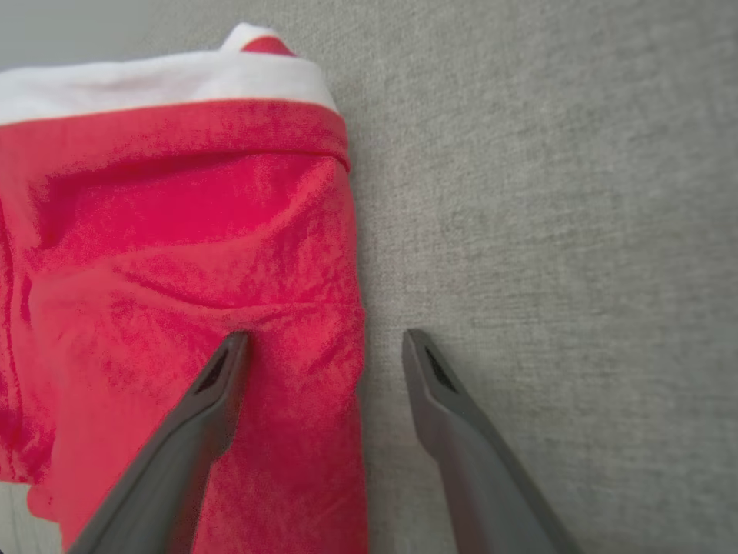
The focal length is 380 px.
Q1. Depth check: which is nearer the camera, the spot at pixel [339, 19] or the spot at pixel [444, 315]?
A1. the spot at pixel [444, 315]

Q2. The spot at pixel [511, 271] to the spot at pixel [339, 19], how far?
A2. 12.3 centimetres

Q3. Taking depth into account, what's the distance between the spot at pixel [444, 315] and the spot at pixel [604, 322]?
A3. 3.6 centimetres

Q4. Which is the far one, the spot at pixel [393, 177] or the spot at pixel [511, 271]?
A4. the spot at pixel [393, 177]

Q5. How far away from the viewer does the spot at pixel [651, 249] sit?
A5. 8.3 centimetres

Q6. Is the spot at pixel [636, 249] at less than 20 centimetres from the camera? Return a boolean.
A6. true

